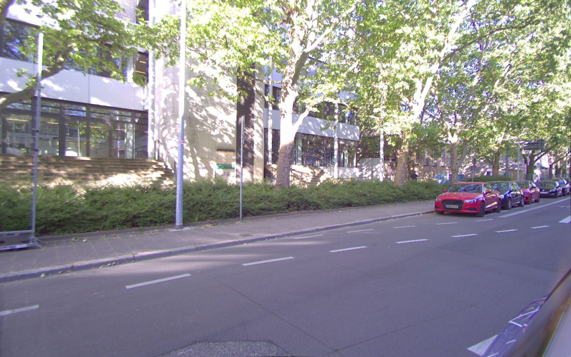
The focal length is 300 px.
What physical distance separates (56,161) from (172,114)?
5.87m

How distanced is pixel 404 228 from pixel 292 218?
138 inches

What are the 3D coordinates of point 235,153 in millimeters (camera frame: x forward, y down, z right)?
(18491, -1334, -2907)

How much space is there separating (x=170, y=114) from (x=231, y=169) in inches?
183

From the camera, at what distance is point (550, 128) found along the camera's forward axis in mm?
32877

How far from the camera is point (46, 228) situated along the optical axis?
6.53m

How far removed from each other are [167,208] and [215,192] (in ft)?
5.94

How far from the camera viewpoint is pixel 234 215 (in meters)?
9.39

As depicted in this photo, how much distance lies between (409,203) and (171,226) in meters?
12.7

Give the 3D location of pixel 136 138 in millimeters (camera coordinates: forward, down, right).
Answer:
(21303, -2516, -10498)

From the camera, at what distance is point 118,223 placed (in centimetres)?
733

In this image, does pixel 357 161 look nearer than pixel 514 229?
No

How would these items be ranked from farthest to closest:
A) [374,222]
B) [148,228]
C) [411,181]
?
[411,181], [374,222], [148,228]

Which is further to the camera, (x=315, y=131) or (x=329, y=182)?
(x=315, y=131)

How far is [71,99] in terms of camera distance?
17.1 meters

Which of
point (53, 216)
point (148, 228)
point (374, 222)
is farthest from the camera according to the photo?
point (374, 222)

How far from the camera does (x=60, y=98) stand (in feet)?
54.9

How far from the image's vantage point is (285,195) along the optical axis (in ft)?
35.7

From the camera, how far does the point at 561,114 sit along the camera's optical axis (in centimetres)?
2884

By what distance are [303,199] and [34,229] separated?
7.90 meters

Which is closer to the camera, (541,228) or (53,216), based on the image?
(53,216)

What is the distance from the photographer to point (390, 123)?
1515 centimetres

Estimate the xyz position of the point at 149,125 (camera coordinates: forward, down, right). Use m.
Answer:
(16.17, -2.64, -7.24)
